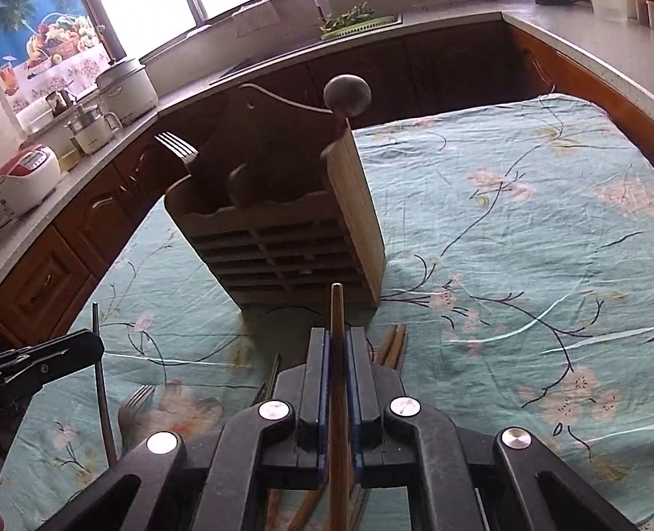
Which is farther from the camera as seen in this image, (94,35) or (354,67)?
(94,35)

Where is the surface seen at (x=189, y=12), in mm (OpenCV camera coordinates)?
(-816, -1467, 1640)

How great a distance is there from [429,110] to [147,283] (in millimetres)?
1129

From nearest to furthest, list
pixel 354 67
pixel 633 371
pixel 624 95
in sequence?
pixel 633 371, pixel 624 95, pixel 354 67

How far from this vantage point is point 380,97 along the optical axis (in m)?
1.197

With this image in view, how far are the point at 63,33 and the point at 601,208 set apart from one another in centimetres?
251.3

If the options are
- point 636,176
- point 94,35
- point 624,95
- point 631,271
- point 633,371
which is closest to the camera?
point 633,371

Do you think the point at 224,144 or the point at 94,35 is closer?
the point at 224,144

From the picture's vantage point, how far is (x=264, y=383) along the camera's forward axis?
0.920 ft

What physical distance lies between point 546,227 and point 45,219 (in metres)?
1.238

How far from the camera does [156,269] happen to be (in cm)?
46.7

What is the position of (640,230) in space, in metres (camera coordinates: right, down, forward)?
(0.284, -0.026, 0.238)

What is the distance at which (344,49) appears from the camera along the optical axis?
1081 mm

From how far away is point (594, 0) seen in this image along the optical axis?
22.55 inches

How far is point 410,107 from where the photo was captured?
1204 millimetres

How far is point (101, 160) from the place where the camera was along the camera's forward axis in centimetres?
111.0

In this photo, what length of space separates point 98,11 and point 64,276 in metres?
1.902

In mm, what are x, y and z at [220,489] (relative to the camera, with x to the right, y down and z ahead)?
(-20, 42, 57)

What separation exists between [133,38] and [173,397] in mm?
2436

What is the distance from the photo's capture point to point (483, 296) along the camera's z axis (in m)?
0.264

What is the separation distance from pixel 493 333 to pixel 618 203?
0.653 ft

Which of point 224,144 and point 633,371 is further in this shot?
point 224,144

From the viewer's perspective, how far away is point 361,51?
1076 millimetres
